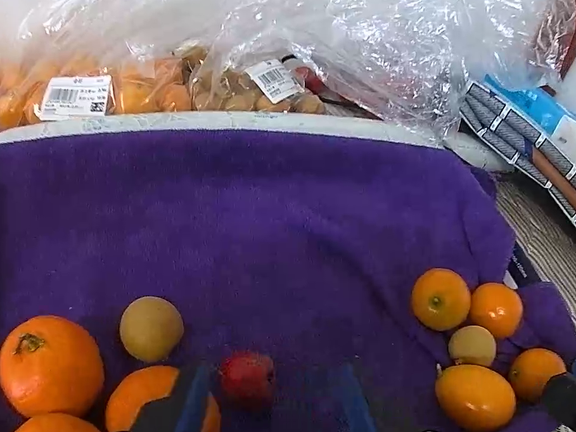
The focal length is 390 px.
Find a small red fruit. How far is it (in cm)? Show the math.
Position in the image: (244, 376)
Edges: (247, 351), (247, 408)
Span in pixels = 408 − 351 = 57 px
Real span ≈ 2.4 cm
Depth = focal length × real span ÷ span in pixels = 390 × 2.4 ÷ 57 = 16.4 cm
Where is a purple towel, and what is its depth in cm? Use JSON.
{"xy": [290, 247], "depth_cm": 21.7}
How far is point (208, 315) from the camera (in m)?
0.181
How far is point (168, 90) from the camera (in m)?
0.264
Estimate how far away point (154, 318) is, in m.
0.151
